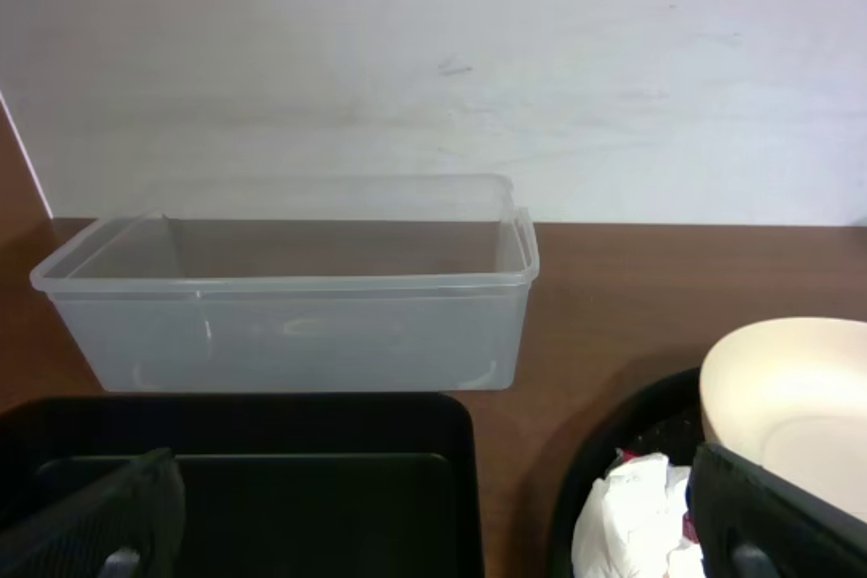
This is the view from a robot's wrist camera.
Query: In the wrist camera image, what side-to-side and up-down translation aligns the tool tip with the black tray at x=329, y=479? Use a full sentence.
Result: Aligning the claw with the black tray at x=329, y=479 in the gripper's frame takes 6.2 centimeters left and 15.5 centimeters down.
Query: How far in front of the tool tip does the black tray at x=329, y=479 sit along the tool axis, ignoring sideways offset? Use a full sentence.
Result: Looking down the gripper's axis, the fingertips are behind the black tray at x=329, y=479 by 14.8 centimeters.
